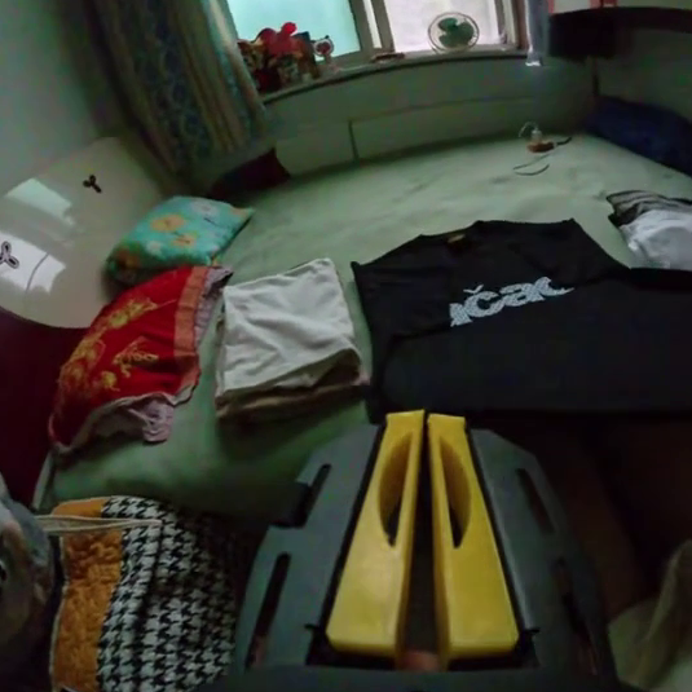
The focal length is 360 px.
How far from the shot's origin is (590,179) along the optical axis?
1285mm

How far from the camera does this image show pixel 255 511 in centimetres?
72.8

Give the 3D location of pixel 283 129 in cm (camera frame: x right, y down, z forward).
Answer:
(-44.3, -138.3, 218.0)

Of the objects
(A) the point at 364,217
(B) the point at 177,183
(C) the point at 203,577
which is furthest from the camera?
(B) the point at 177,183

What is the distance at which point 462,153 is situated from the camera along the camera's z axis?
6.326ft

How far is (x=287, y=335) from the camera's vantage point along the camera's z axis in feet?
2.71

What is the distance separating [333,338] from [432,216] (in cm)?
75.4

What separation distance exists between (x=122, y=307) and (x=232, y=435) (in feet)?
2.38

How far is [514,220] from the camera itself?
3.623 ft

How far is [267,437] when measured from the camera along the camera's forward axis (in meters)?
0.75

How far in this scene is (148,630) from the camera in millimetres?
517

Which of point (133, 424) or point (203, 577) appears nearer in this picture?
point (203, 577)

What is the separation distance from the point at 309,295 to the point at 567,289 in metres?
0.63

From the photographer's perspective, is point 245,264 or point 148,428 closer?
point 148,428

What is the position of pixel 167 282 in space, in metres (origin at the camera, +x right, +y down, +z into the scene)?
(-0.645, -0.249, 1.268)

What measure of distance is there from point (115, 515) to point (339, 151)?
2316 mm

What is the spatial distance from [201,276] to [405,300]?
2.672 feet

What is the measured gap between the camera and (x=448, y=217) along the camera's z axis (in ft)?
4.06

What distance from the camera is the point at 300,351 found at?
785 millimetres

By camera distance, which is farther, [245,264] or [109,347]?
[245,264]

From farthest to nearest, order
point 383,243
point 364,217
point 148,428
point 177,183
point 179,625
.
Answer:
point 177,183
point 364,217
point 383,243
point 148,428
point 179,625

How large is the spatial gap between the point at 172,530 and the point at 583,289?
43.32 inches

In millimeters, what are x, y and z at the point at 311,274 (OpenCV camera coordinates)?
(-95, -190, 984)
